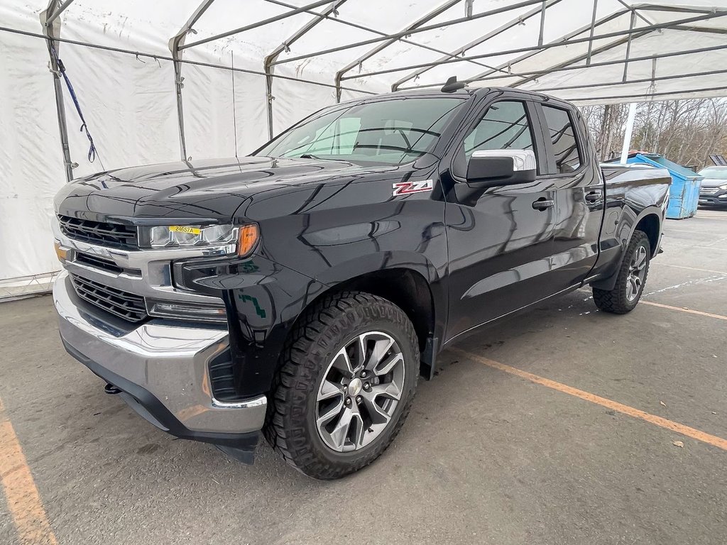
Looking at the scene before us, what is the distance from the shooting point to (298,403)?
1.88 m

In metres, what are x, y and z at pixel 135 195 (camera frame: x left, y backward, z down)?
(0.89, -1.81, -0.30)

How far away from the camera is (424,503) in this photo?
6.65ft

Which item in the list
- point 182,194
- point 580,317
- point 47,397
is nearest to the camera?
point 182,194

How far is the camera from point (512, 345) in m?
3.83

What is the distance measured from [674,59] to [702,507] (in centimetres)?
1062

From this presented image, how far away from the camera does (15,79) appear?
16.4 feet

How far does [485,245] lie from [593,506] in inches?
52.9

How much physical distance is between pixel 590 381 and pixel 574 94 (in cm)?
1072

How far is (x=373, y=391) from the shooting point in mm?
2215

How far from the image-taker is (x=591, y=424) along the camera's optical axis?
8.71ft

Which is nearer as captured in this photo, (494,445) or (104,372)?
(104,372)

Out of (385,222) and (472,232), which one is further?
(472,232)

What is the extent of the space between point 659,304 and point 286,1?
585 centimetres

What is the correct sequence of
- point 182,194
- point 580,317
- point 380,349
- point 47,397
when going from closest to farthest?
point 182,194, point 380,349, point 47,397, point 580,317

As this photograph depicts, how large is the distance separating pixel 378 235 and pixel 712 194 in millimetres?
18216

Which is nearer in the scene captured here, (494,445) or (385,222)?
(385,222)

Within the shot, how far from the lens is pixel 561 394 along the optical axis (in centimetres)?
301

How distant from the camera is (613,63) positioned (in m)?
8.91

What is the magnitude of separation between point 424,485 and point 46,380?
2672 mm

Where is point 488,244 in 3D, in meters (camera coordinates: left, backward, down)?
(-0.71, -2.61, -0.16)

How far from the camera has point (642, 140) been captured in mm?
31953

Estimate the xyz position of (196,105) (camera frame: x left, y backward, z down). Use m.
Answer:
(2.42, -6.72, -2.42)
